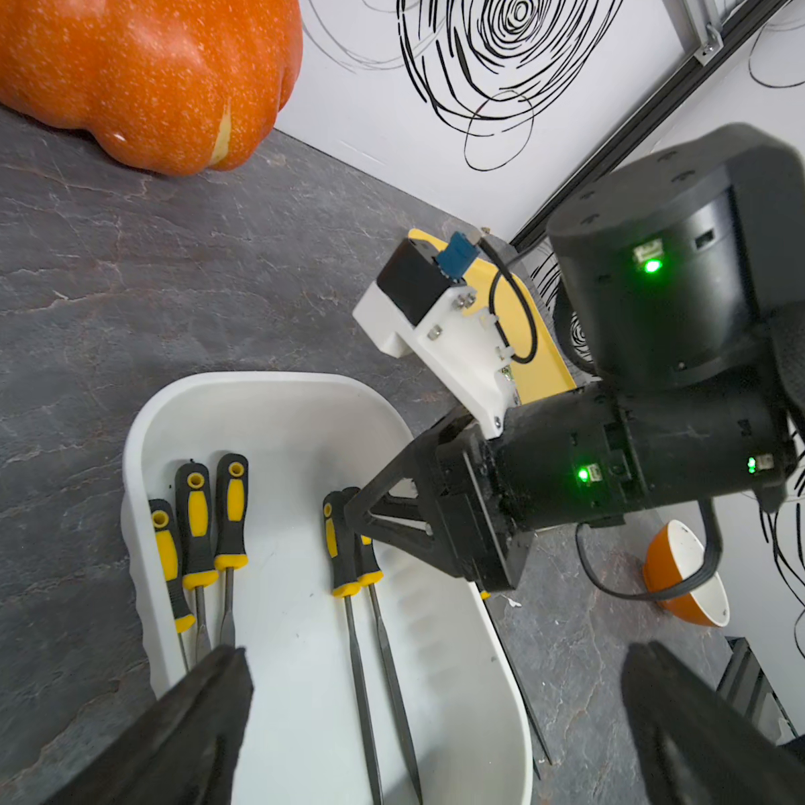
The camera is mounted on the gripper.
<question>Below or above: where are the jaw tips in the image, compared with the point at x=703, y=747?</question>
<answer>Above.</answer>
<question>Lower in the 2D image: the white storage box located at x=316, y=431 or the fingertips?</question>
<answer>The fingertips.</answer>
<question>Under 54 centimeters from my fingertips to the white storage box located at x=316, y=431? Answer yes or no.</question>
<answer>Yes.</answer>
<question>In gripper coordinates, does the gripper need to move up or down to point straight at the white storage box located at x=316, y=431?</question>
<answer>Down.</answer>
